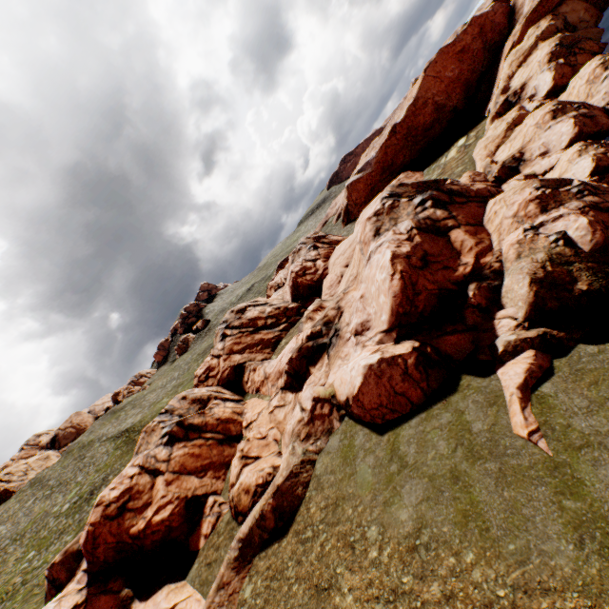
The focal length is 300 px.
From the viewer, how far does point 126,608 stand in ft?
59.1

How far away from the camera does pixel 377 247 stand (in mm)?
20438

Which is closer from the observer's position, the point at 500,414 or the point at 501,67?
the point at 500,414

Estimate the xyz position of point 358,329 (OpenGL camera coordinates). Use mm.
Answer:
(3760, -1764, -21297)

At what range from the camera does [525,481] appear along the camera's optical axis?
9703 millimetres

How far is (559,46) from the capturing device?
27109 millimetres

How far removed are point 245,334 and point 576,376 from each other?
107 feet

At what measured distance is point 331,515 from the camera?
14266 mm

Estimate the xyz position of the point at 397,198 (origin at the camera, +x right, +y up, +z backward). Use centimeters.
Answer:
(716, 818, -2348)

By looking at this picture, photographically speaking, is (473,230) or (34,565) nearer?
(473,230)

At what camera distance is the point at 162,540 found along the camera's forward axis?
20.6 meters

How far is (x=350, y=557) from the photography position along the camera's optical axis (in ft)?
40.1

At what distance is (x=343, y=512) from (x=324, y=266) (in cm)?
3096

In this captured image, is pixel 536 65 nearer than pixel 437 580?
No

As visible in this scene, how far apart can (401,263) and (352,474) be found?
1130cm

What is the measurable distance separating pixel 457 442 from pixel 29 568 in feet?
168

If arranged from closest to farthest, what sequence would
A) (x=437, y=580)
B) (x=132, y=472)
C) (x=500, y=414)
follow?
(x=437, y=580) → (x=500, y=414) → (x=132, y=472)

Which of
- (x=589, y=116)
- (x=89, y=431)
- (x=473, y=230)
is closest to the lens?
(x=473, y=230)

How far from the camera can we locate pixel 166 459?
78.6 feet

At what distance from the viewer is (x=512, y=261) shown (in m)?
14.7

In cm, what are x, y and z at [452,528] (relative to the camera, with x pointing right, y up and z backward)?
(501, -758, -1030)

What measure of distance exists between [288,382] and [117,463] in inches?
1446

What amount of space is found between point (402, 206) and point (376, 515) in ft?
60.6
